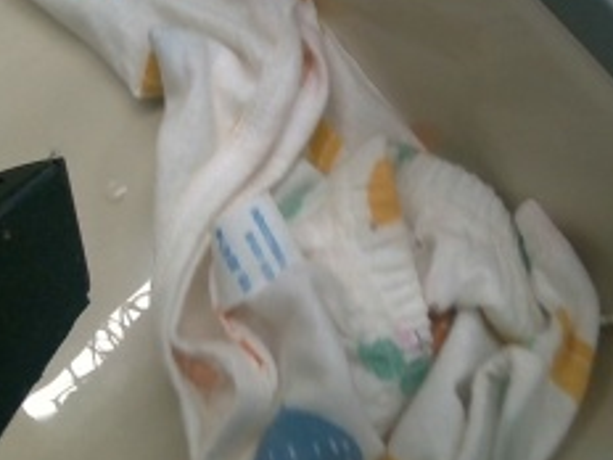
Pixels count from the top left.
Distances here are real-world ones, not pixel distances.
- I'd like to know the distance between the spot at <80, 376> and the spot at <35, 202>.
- 10.2 centimetres
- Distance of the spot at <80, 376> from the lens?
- 16.3 centimetres
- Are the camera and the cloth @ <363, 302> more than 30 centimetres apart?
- nope
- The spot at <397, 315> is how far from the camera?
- 13.7 centimetres
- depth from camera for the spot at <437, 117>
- 17.1 centimetres
